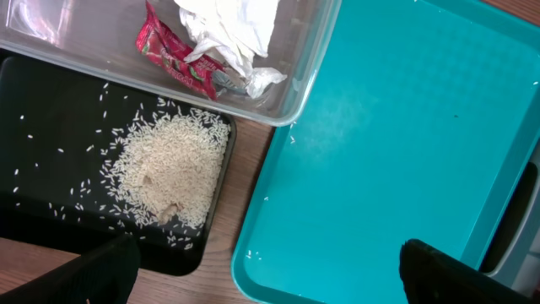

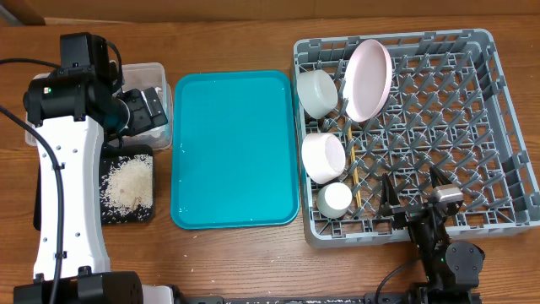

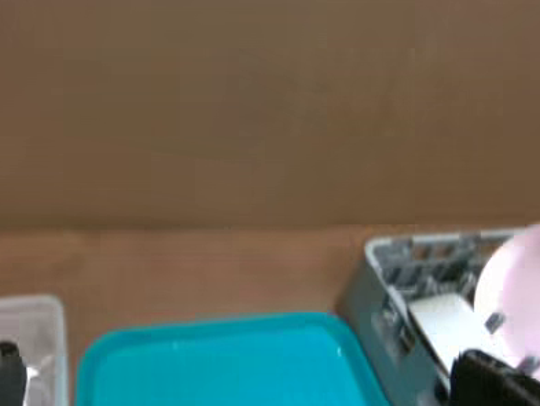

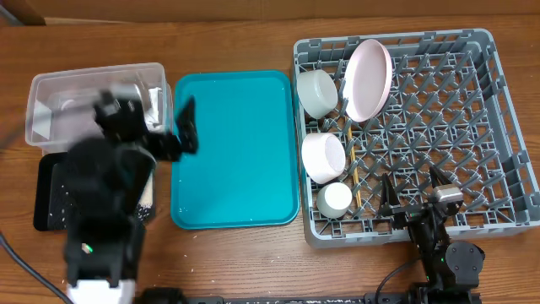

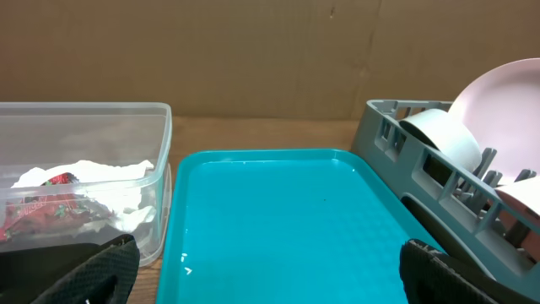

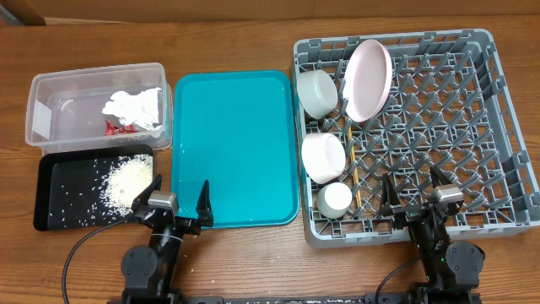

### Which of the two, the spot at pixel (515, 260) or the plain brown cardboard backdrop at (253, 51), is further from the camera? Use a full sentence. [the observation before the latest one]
Checking the spot at pixel (515, 260) against the plain brown cardboard backdrop at (253, 51), the farther from the camera turns out to be the plain brown cardboard backdrop at (253, 51).

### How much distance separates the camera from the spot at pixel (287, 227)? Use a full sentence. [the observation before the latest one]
The camera is separated from the spot at pixel (287, 227) by 331 mm.

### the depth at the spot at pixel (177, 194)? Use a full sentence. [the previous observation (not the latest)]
The spot at pixel (177, 194) is at a depth of 345 mm.

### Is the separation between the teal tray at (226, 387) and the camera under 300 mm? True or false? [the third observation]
False.

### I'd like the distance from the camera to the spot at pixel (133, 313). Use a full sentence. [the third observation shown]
The range from the camera to the spot at pixel (133, 313) is 503 mm.

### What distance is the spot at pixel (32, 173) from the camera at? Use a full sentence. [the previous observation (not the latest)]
Along the camera's viewing axis, the spot at pixel (32, 173) is 312 mm out.

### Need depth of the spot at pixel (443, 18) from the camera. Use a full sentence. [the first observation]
The camera is separated from the spot at pixel (443, 18) by 315 mm.

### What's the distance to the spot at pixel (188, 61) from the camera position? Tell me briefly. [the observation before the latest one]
The depth of the spot at pixel (188, 61) is 545 mm.

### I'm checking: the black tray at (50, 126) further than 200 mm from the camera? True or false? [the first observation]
True.

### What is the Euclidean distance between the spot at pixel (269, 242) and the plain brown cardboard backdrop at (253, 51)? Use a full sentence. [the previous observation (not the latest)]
Going straight from the spot at pixel (269, 242) to the plain brown cardboard backdrop at (253, 51) covers 390 mm.

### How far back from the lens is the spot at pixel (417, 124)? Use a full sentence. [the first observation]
The range from the camera to the spot at pixel (417, 124) is 329 mm.

